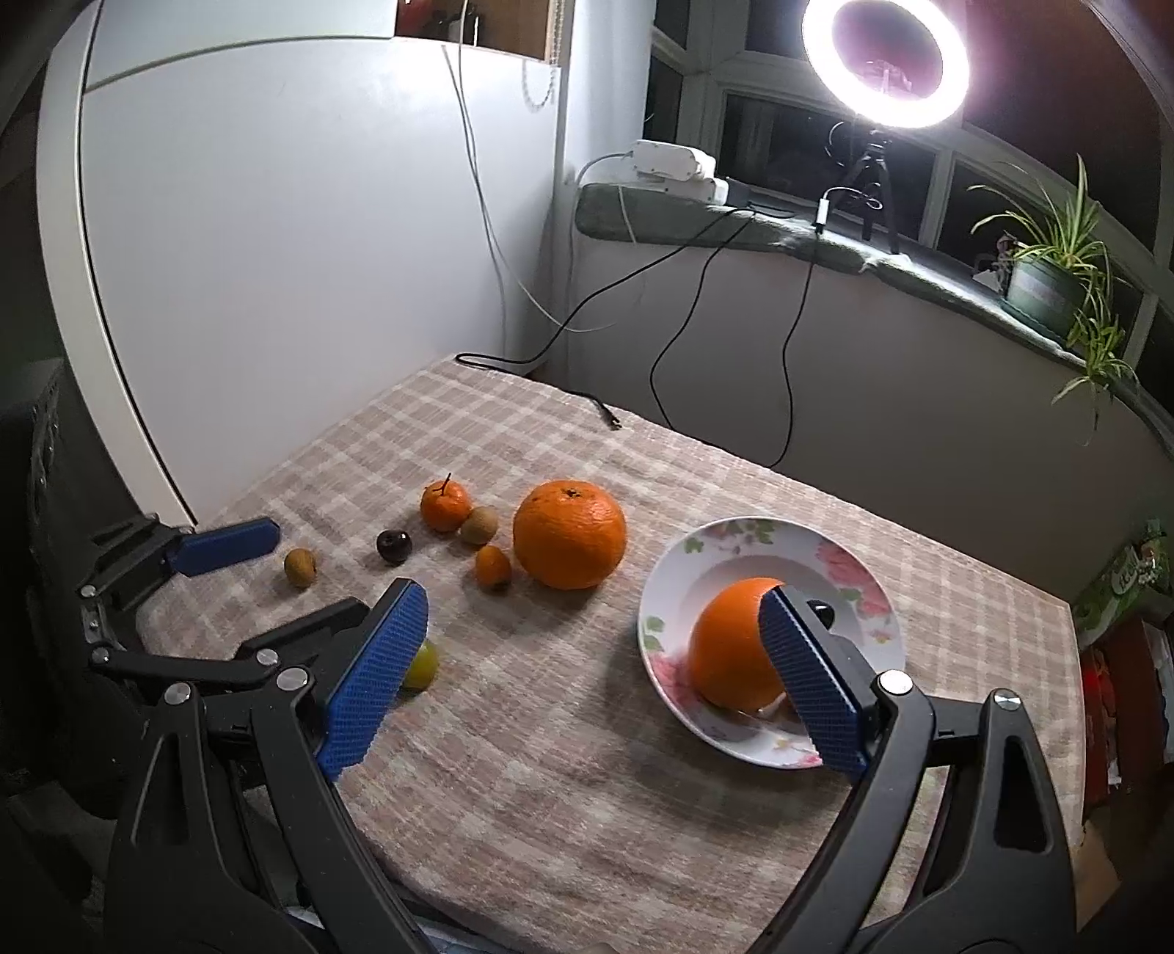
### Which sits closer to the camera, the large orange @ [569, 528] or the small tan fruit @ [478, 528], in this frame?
large orange

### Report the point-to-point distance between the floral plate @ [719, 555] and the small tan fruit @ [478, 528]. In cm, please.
16.7

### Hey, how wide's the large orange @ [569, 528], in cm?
7.0

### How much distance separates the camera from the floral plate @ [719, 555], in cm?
29.5

